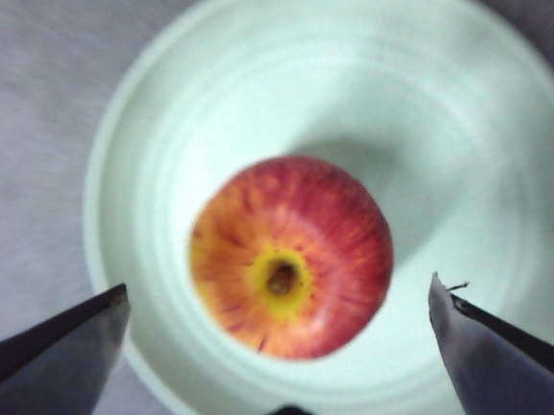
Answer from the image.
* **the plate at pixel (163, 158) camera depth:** 8.0 in
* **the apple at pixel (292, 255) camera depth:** 5.1 in
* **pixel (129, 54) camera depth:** 8.0 in
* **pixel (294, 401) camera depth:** 7.9 in
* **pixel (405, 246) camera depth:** 7.3 in
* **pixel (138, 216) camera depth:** 8.2 in
